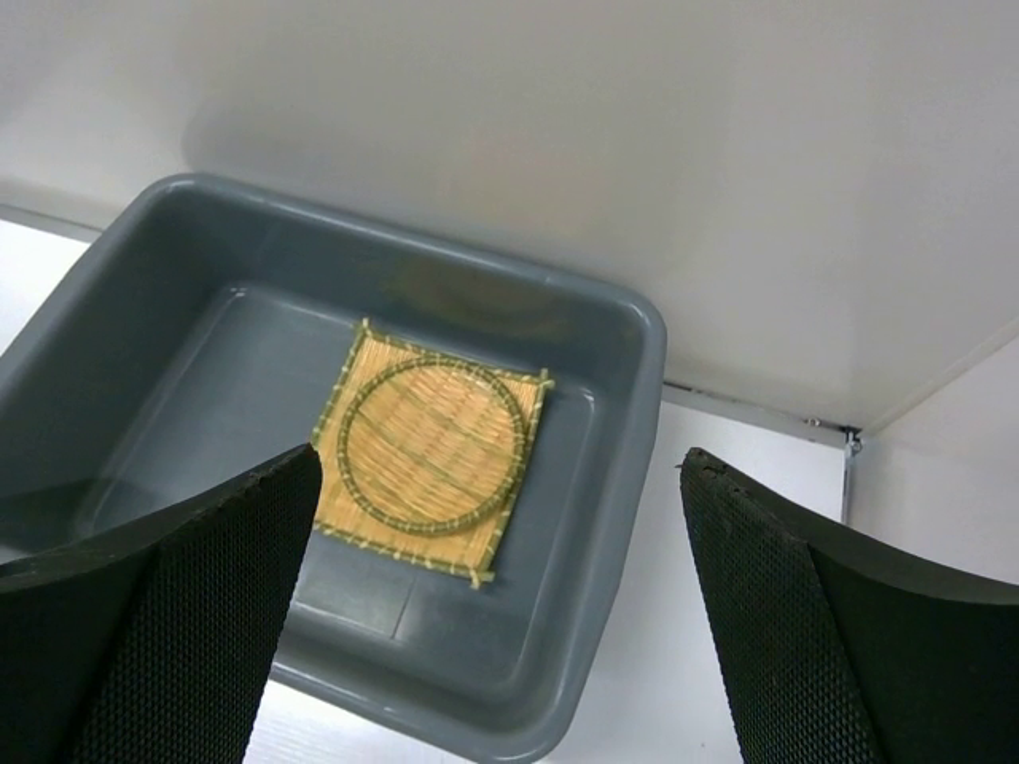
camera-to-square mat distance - 55.5 cm.
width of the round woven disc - 21.0 cm.
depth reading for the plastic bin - 46.3 cm.
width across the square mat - 21.0 cm.
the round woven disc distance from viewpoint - 59.5 cm.
